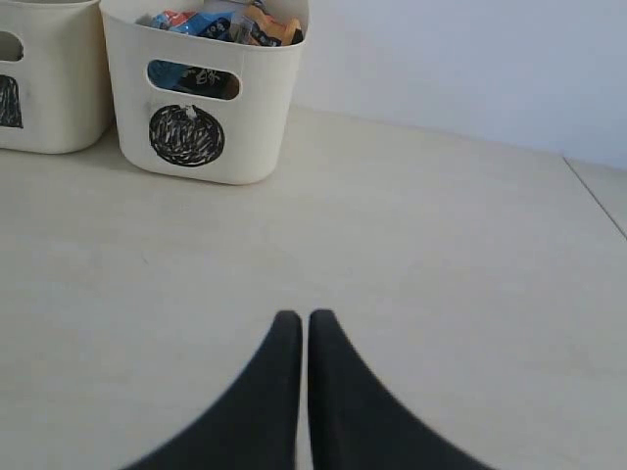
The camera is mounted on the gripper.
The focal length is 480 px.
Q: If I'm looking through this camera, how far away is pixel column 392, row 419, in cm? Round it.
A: Estimated at 7 cm.
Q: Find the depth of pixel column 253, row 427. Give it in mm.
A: Close to 69 mm.
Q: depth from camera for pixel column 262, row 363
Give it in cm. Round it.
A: It's roughly 9 cm from the lens.
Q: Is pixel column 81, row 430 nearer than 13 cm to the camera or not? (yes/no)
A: No.
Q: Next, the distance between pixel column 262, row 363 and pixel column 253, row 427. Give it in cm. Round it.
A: Around 2 cm, point to point.
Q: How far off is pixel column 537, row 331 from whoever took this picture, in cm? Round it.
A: 39 cm or so.
